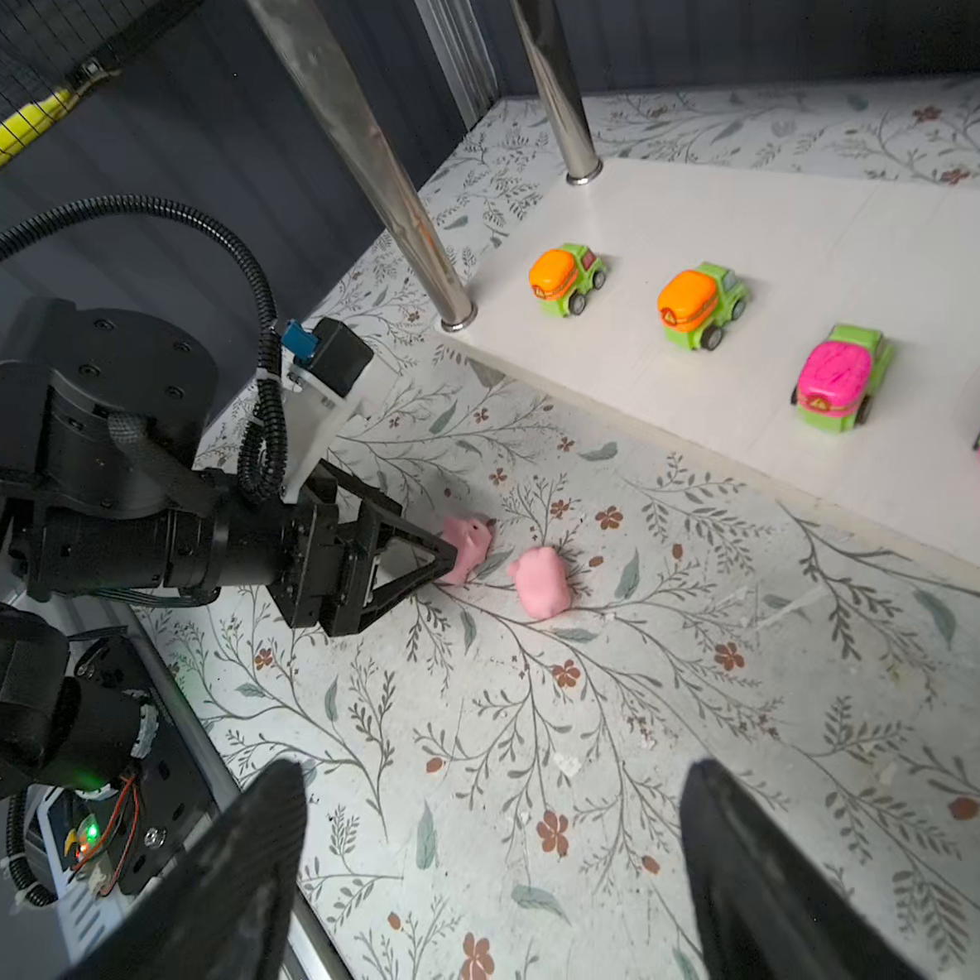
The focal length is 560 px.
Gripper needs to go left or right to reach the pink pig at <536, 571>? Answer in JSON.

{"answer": "right"}

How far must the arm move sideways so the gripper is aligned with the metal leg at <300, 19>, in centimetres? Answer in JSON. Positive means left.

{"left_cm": 9.1}

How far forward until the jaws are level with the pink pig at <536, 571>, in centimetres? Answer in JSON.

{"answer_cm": 21.0}

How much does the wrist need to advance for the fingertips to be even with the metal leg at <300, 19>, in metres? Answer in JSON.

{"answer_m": 0.275}

